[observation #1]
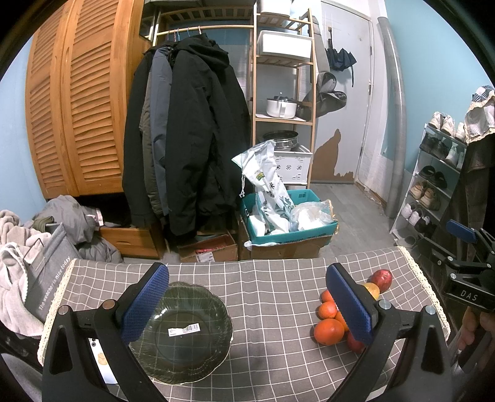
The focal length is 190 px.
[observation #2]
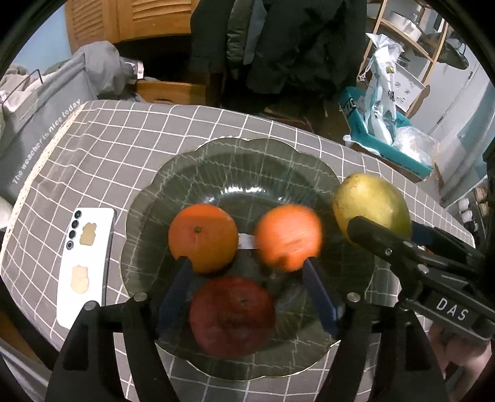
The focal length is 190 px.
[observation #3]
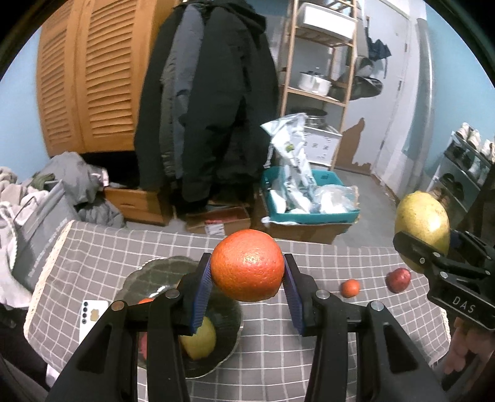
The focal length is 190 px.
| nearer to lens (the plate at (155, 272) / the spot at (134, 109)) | the plate at (155, 272) |
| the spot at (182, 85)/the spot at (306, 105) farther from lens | the spot at (306, 105) |
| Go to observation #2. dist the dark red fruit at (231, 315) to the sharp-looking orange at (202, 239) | 0.066 m |
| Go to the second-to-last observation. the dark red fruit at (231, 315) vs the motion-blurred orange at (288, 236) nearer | the dark red fruit |
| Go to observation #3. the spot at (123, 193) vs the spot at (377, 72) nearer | the spot at (123, 193) |
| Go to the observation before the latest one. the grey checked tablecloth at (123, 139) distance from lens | 0.241 m |
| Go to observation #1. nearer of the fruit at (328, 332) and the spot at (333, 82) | the fruit at (328, 332) |
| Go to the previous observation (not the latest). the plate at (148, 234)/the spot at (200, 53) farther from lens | the spot at (200, 53) |
